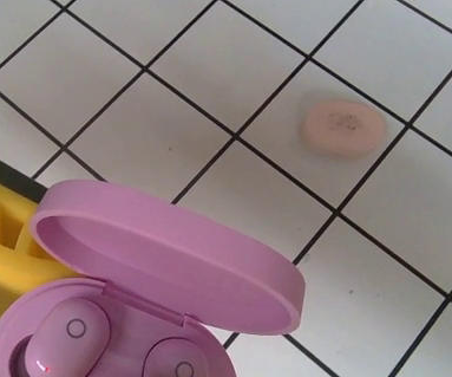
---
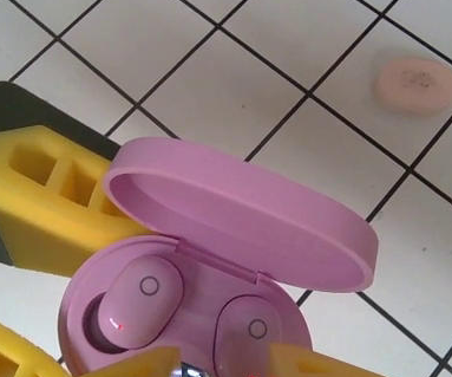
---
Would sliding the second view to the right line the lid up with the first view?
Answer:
no
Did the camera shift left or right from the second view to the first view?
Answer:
right
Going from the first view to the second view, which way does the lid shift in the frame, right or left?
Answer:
right
